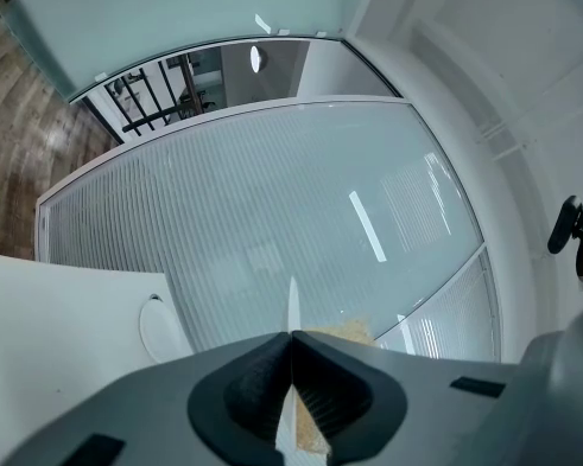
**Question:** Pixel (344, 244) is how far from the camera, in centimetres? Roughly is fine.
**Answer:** 65 cm

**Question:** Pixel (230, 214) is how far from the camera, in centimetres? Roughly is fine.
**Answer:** 60 cm

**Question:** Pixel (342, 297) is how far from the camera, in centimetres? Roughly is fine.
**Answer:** 61 cm

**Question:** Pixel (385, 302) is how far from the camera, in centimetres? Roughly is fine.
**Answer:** 63 cm

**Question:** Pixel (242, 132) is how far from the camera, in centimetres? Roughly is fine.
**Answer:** 68 cm

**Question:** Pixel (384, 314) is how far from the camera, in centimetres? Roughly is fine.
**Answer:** 62 cm

